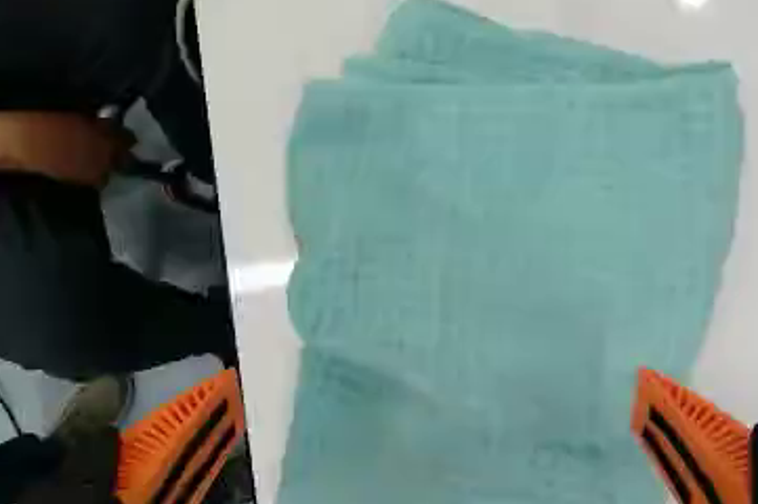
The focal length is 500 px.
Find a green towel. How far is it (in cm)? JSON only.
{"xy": [517, 198], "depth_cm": 21.3}
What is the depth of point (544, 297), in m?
0.207
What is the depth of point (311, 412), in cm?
22.0
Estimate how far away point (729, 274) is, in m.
0.214
